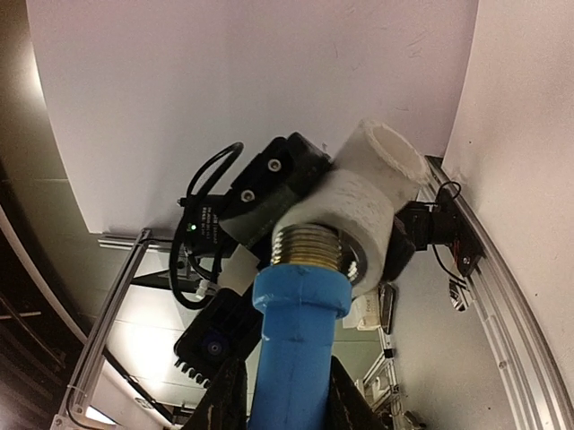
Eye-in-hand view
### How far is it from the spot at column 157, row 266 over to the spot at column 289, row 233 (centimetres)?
It's about 87.9 centimetres.

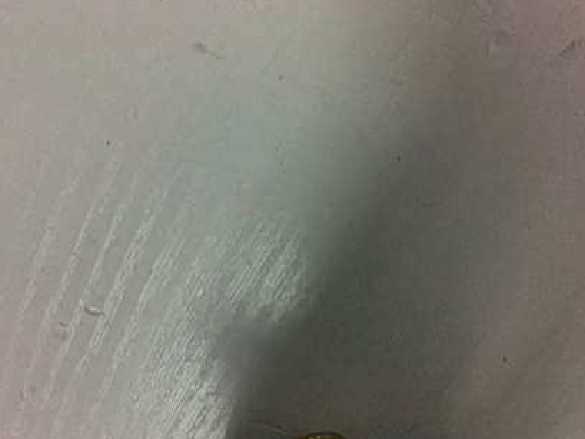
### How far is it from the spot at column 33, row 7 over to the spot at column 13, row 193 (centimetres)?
It's about 3.9 centimetres.

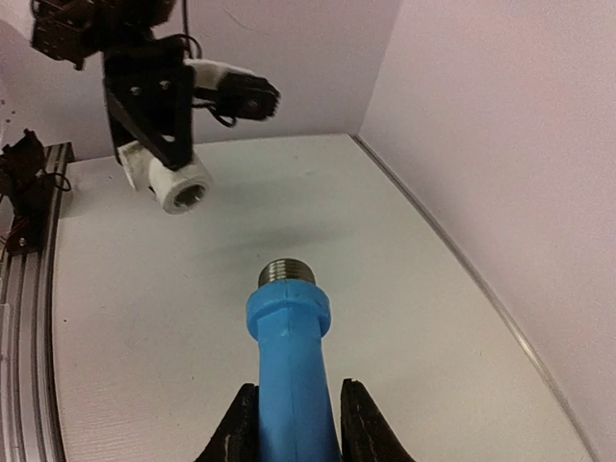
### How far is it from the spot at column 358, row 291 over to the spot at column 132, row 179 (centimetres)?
It's about 39.3 centimetres.

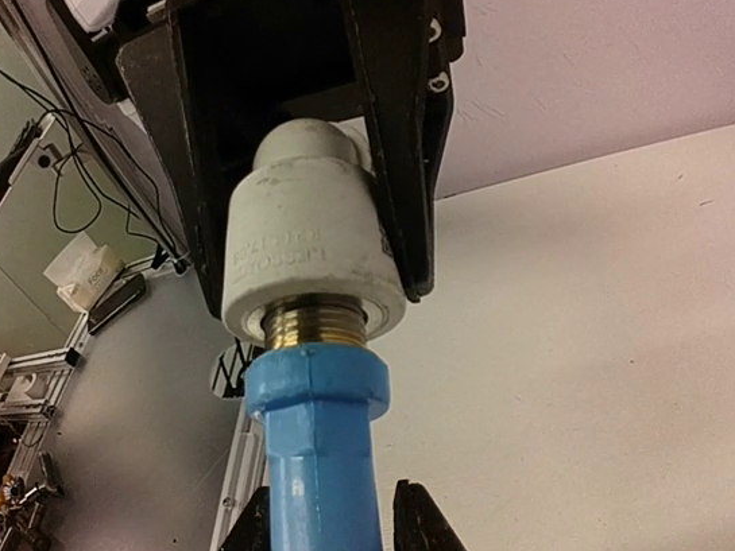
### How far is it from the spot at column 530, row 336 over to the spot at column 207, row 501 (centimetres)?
It's about 38.5 centimetres.

